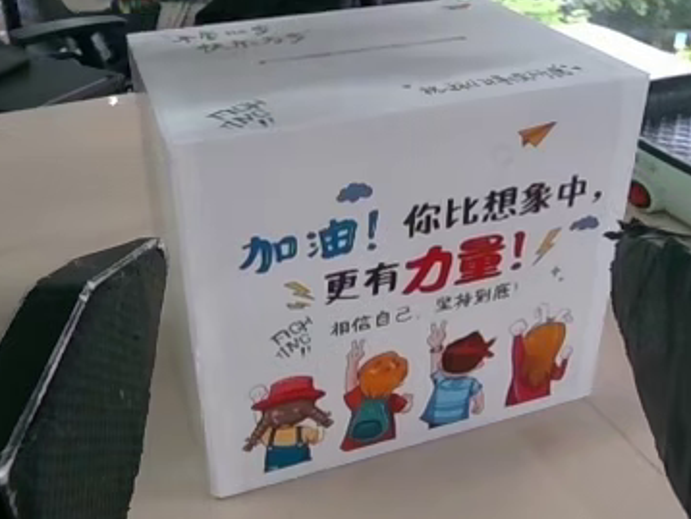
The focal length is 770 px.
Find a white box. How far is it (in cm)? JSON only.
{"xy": [392, 180], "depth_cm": 24.3}
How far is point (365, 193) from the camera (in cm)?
24.3
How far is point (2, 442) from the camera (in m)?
0.061
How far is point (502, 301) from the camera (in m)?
0.275
